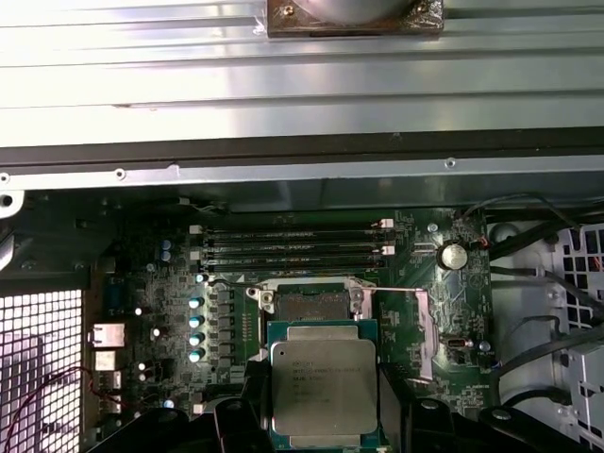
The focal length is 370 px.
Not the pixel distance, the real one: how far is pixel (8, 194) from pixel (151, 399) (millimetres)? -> 196 millimetres
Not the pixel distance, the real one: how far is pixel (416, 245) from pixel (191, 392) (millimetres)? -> 213 millimetres
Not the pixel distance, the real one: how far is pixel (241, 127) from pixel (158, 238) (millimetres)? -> 119 millimetres
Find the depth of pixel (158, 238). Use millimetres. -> 304 millimetres
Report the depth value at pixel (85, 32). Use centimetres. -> 34.0 centimetres
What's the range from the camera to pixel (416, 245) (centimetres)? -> 29.9 centimetres
